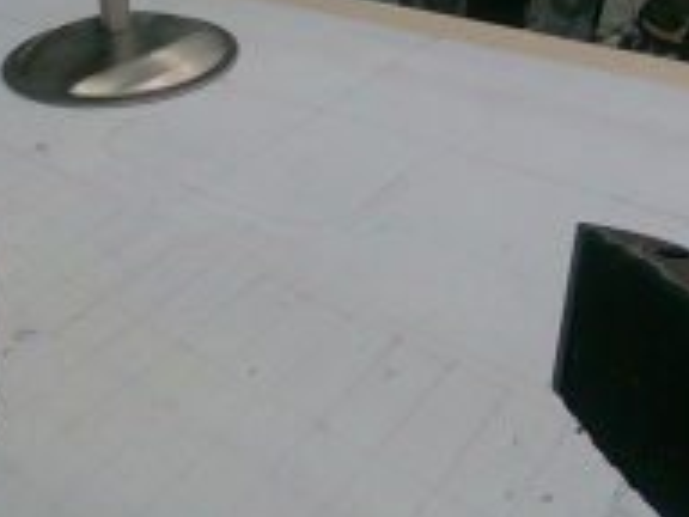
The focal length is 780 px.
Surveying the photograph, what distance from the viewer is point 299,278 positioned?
0.982 feet

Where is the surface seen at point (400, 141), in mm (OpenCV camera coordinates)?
(25, -57, 392)

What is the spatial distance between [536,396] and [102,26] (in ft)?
1.198

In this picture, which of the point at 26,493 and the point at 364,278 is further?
the point at 364,278

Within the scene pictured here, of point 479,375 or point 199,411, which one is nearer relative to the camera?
point 199,411

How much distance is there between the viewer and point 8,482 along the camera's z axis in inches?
8.40

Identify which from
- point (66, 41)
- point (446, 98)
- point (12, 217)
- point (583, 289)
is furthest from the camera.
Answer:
point (66, 41)

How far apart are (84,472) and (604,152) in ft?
0.919

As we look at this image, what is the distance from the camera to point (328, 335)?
0.899 feet

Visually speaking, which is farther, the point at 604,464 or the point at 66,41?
the point at 66,41

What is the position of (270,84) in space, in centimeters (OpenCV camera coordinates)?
(-4.3, -10.0, 44.5)

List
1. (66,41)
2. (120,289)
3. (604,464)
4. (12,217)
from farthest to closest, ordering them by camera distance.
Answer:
(66,41)
(12,217)
(120,289)
(604,464)

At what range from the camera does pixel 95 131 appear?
1.281 ft

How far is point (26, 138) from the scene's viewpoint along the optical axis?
384 millimetres

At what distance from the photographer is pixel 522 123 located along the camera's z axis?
1.344ft

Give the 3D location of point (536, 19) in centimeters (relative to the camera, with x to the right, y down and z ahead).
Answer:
(41.5, -53.2, 183.4)

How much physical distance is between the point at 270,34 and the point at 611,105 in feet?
0.689

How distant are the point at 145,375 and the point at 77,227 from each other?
0.097 metres

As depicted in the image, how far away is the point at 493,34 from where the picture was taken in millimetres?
511

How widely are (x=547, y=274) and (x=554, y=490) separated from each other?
100mm

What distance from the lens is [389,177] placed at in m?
0.362

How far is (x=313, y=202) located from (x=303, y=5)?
0.266 m

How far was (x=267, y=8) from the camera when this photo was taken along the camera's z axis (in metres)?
0.548
